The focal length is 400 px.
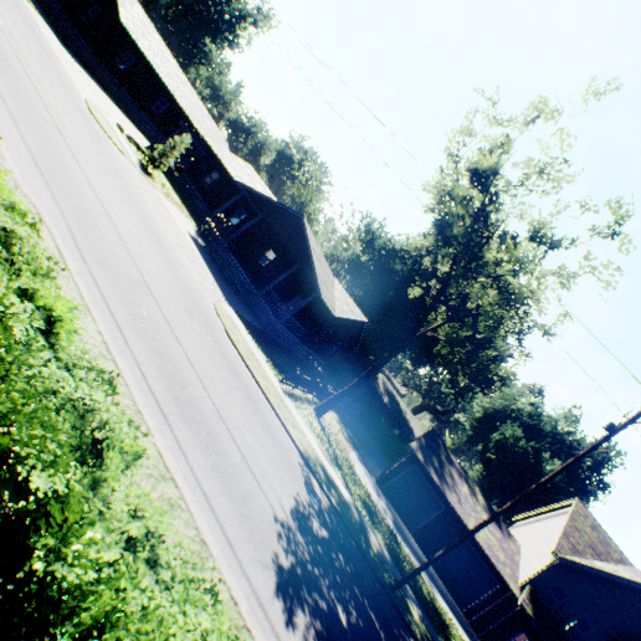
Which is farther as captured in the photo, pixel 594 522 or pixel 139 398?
pixel 594 522

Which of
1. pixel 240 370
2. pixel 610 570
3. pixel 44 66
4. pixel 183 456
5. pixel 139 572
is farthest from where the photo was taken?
pixel 610 570

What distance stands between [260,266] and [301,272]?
3.67 m

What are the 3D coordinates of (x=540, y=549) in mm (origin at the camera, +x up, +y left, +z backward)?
(-15670, -15096, -25621)

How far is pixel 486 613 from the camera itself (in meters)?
23.5

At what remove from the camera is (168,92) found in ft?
135

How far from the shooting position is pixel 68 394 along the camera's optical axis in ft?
12.6

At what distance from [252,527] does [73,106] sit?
21769 mm

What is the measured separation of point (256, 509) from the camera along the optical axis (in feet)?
30.5

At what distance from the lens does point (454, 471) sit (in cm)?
2866

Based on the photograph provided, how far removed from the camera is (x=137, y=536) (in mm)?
3624

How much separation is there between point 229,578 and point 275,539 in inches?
105

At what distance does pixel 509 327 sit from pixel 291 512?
21.3m

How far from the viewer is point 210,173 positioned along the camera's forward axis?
3777 cm

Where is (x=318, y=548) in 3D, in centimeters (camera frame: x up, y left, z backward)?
(-648, 4, -1095)

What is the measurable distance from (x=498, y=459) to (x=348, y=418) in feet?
102

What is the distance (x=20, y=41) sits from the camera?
19607 millimetres

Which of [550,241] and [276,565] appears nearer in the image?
[276,565]

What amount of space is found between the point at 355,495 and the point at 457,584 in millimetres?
12413

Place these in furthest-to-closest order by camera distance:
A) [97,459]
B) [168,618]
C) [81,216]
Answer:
1. [81,216]
2. [97,459]
3. [168,618]

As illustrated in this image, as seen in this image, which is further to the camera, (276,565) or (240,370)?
(240,370)

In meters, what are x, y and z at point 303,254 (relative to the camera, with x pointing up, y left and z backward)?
(4.51, 1.09, -27.66)

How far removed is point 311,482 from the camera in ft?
47.1
